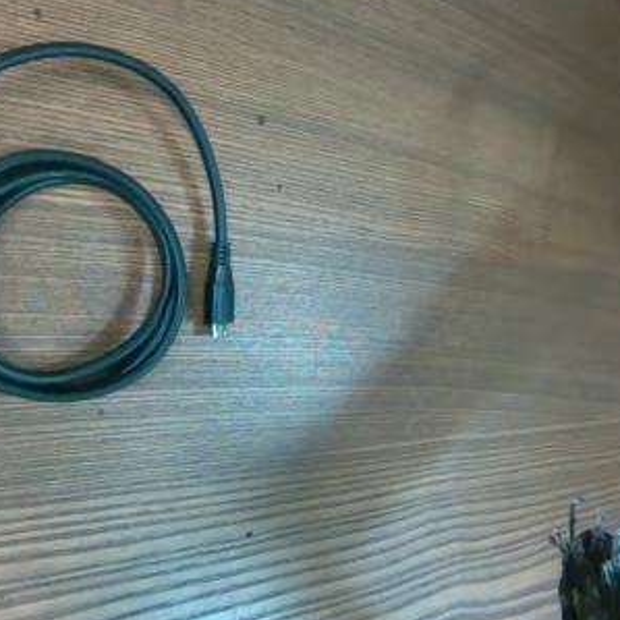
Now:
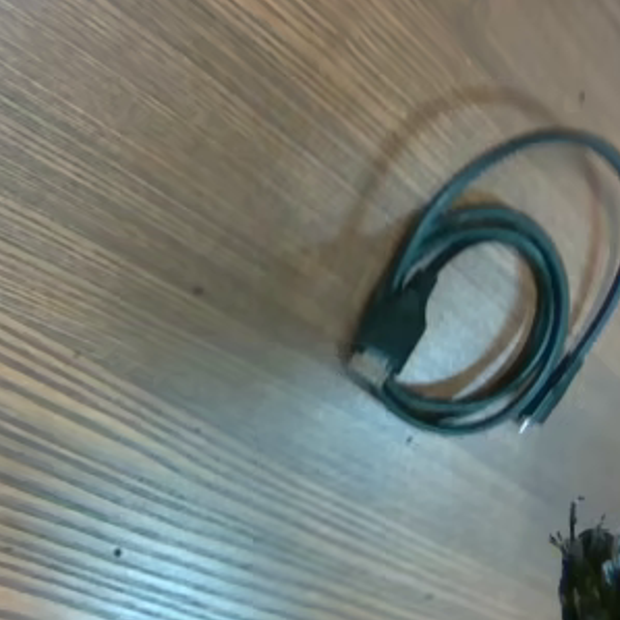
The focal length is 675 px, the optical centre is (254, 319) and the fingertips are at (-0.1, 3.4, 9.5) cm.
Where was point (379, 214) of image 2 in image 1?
out of view
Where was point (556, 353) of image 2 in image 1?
[194, 251]
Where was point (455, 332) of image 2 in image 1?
[67, 290]
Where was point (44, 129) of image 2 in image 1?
out of view
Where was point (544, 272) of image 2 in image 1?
[117, 188]
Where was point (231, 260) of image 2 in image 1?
out of view
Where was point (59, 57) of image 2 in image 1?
out of view
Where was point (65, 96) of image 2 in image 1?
out of view
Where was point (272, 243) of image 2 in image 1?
out of view
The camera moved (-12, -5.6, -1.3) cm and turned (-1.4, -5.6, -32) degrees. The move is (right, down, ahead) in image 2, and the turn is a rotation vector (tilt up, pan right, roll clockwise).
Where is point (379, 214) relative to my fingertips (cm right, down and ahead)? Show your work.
Match in image 1: out of view, so can't triangulate
Estimated depth ≈ 26.3 cm
Right of the camera = (x - centre x) · depth / focal length = (379 - 254) · 26.3 / 675 = 4.9 cm
Down from the camera = (y - centre y) · depth / focal length = (214 - 319) · 26.3 / 675 = -4.1 cm
Offset = (right, down, depth) - fingertips = (4.9, -4.1, 26.3) - (-0.1, 3.4, 9.5) = (5.0, -7.5, 16.8) cm
Is that point where the fingertips would close? no
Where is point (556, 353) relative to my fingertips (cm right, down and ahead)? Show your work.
Match in image 1: (194, 251)
Lens distortion: small
Without the rotation = (194, 251) rotated by (1.4, 5.6, 32) degrees = (306, 232)
Shift in x = 306 - 556 = -250 px
Pixels from centre = 306 - 254 = 52 px
Depth = (focal length · move right - pixels from centre · move ahead) / shift = (675 · (-12) - 52 · (-1.3)) / (-250) = (-8100 - (-67.6)) / (-250) = -8032.4 / (-250) = 32.1 cm
Right of the camera = (x - centre x) · depth / focal length = (556 - 254) · 32.1 / 675 = 14.4 cm
Down from the camera = (y - centre y) · depth / focal length = (353 - 319) · 32.1 / 675 = 1.6 cm
Offset = (right, down, depth) - fingertips = (14.4, 1.6, 32.1) - (-0.1, 3.4, 9.5) = (14.5, -1.8, 22.6) cm
Is that point where the fingertips would close? no
